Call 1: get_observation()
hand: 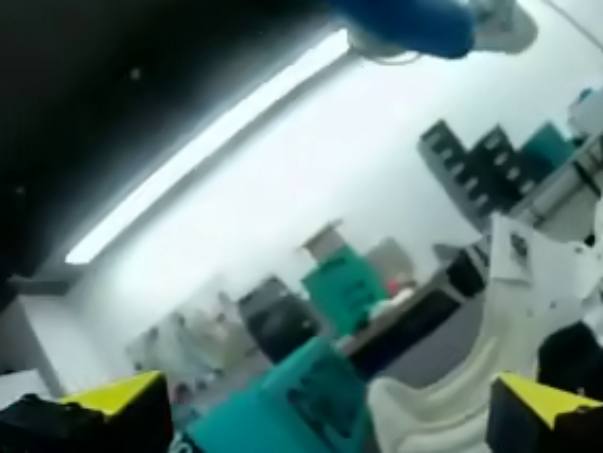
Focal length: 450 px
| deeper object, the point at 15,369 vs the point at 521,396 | the point at 15,369 |
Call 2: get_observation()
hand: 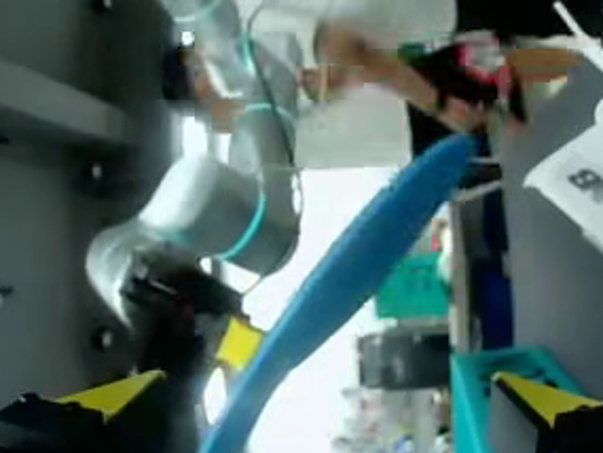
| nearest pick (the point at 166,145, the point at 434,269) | the point at 434,269 |
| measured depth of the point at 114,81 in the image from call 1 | 3.05 meters |
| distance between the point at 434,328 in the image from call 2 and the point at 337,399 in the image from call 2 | 1.03 meters |
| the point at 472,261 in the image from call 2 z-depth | 2.79 meters |
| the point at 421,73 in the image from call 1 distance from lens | 3.25 meters |
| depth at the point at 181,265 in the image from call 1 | 3.57 meters |
